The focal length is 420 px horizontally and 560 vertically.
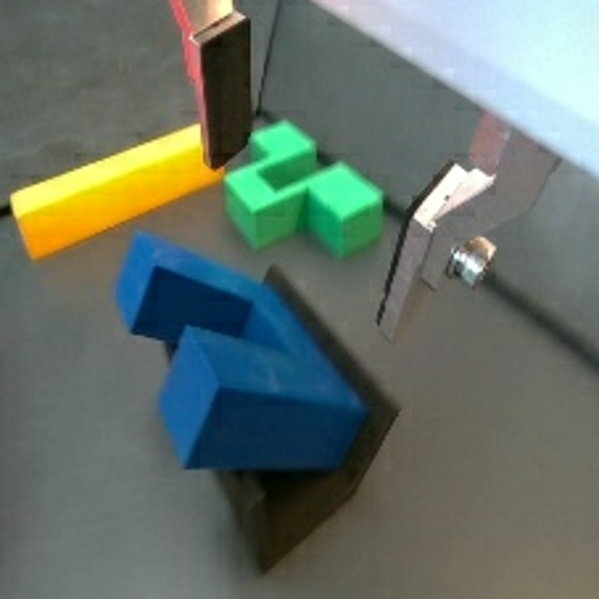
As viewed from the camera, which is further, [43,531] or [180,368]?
[43,531]

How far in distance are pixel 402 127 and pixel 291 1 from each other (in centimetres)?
25.4

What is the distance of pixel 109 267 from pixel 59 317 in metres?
0.06

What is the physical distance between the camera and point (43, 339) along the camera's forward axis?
0.30 meters

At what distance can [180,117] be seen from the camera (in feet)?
1.63

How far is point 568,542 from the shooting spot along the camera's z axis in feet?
0.68

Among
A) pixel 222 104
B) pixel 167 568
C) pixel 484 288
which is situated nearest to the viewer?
pixel 222 104

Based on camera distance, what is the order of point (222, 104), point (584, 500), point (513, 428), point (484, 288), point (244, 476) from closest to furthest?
point (222, 104) → point (244, 476) → point (584, 500) → point (513, 428) → point (484, 288)

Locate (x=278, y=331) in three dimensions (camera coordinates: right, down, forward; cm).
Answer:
(-1.2, 1.3, 22.5)

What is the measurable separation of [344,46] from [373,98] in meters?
0.08

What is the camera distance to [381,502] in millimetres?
221

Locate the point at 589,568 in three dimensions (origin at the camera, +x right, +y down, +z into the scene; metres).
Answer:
(0.137, 0.095, 0.200)

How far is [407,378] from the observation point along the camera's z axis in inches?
10.74

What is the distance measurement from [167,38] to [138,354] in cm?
34.4

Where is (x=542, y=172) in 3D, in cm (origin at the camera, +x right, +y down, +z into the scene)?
(4.8, -1.9, 8.4)

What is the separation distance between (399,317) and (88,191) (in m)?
0.34

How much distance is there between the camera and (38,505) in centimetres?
22.0

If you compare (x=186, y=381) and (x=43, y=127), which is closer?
(x=186, y=381)

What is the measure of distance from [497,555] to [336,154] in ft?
1.09

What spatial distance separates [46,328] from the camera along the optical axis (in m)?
0.31

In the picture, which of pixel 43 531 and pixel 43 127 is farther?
pixel 43 127

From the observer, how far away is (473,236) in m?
0.10

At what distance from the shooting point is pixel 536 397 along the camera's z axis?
0.860 ft
